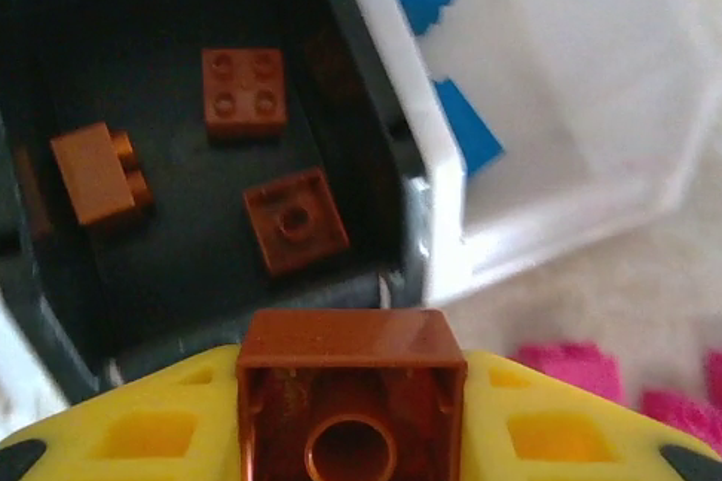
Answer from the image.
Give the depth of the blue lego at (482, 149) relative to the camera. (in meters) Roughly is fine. 0.23 m
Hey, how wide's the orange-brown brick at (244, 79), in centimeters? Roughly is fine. 3 cm
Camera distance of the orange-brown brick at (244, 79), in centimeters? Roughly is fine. 23 cm
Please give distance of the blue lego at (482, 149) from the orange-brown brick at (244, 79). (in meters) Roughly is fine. 0.10 m
